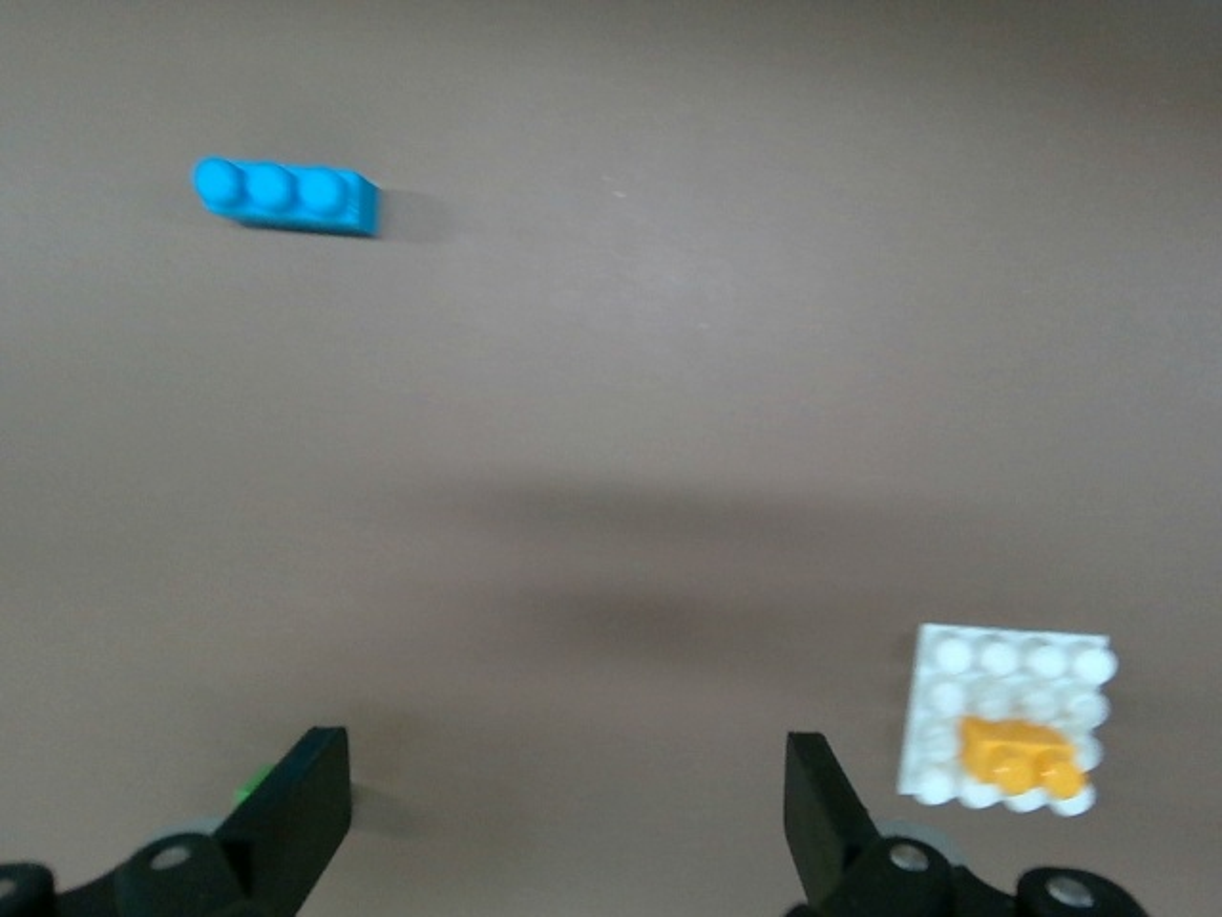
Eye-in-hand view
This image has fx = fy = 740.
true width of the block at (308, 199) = 4.0 centimetres
